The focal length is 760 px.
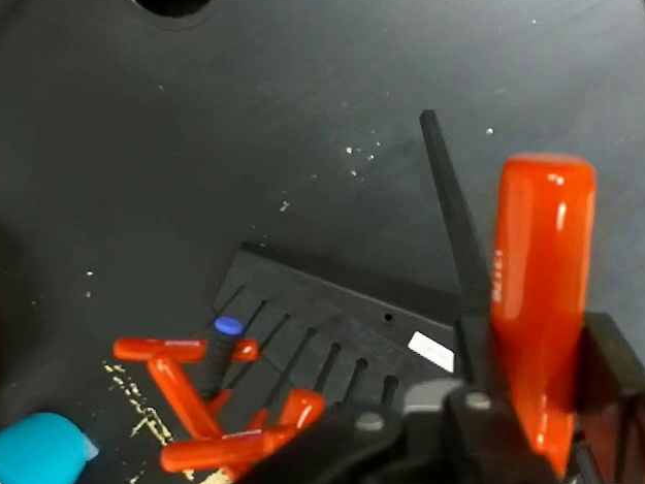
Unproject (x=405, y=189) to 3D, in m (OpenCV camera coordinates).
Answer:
(0.059, -0.037, 0.533)

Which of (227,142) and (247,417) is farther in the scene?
(247,417)

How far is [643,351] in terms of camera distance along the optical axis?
529mm

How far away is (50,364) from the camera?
1.998ft

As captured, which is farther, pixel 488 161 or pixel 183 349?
pixel 488 161

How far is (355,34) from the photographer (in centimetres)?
51.6

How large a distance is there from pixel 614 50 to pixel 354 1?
0.573 feet

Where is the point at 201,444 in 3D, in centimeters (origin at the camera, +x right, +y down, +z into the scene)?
(-5.5, 9.4, 35.1)

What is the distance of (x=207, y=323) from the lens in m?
0.58

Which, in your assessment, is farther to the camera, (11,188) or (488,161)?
(11,188)

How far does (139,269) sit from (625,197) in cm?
35.6

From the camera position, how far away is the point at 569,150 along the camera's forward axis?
0.51 m

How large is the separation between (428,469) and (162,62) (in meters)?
0.47

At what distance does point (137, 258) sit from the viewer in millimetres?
578

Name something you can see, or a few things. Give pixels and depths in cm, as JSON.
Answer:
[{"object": "table", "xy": [304, 96], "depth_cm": 53.1}, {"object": "holder", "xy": [346, 318], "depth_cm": 53.9}, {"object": "longest red wrench", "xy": [545, 240], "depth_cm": 15.4}]

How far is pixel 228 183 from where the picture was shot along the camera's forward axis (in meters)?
0.55

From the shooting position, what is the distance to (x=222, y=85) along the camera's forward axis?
0.54 metres

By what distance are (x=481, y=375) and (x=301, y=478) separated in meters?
0.04
